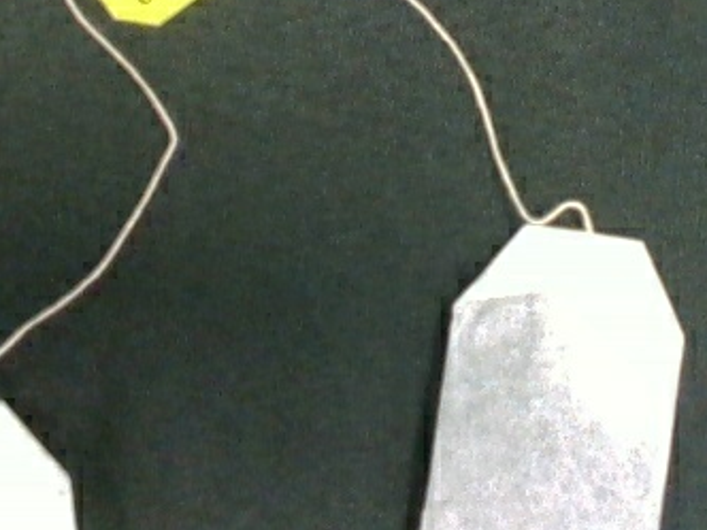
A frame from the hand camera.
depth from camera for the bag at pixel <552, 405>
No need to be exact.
9 inches

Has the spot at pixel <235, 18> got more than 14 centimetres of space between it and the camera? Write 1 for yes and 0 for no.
1

